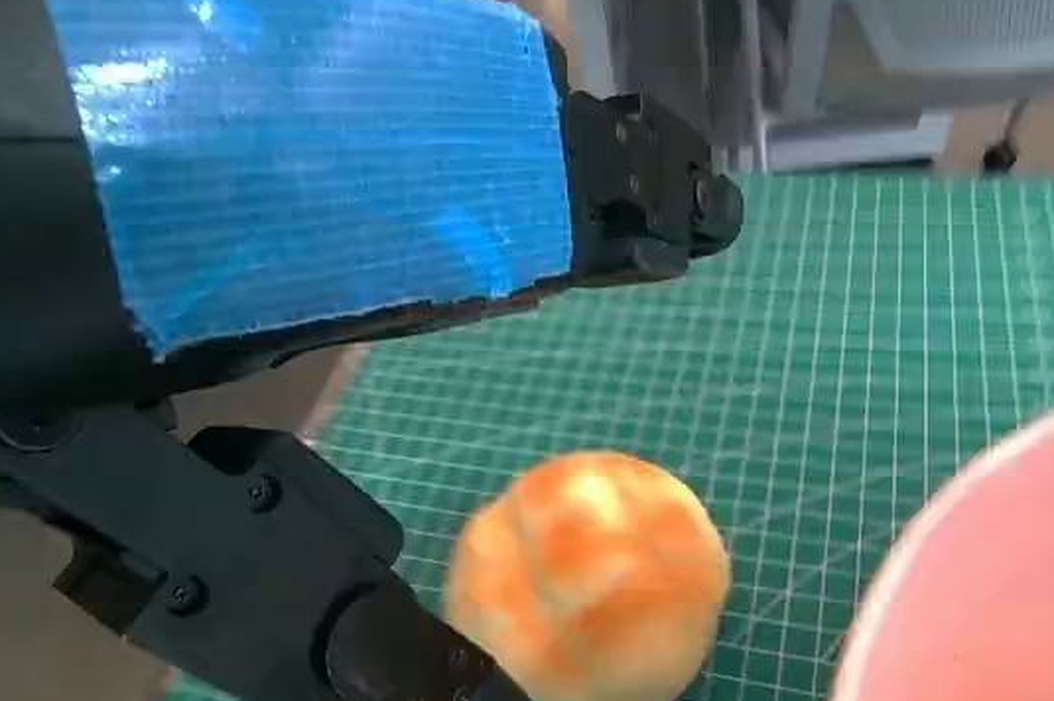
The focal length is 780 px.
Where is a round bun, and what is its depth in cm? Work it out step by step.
Position in the image: (584, 579)
Endpoints: (504, 492), (695, 678)
Size in pixels = √((695 − 504)² + (678 − 492)²) = 267 px
Physical size ≈ 6.8 cm
Distance = focal length × physical size / size in pixels = 780 × 6.8 / 267 = 19.9 cm
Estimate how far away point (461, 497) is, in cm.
26.9
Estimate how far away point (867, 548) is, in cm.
23.1
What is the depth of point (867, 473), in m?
0.247
